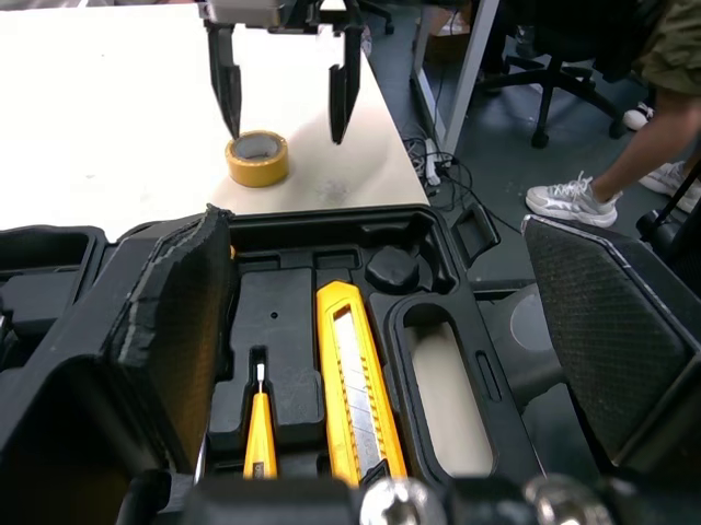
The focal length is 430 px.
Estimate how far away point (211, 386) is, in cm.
8.2
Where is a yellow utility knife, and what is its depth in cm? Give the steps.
Position in the image: (357, 383)
Edges: (325, 389), (381, 376)
Apparent size = √((381 − 325)² + (389 − 376)²) = 57 px
Real size ≈ 2.9 cm
Distance = focal length × real size / apparent size = 430 × 2.9 / 57 = 21.9 cm
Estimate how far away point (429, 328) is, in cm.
24.6
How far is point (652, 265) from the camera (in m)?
0.067
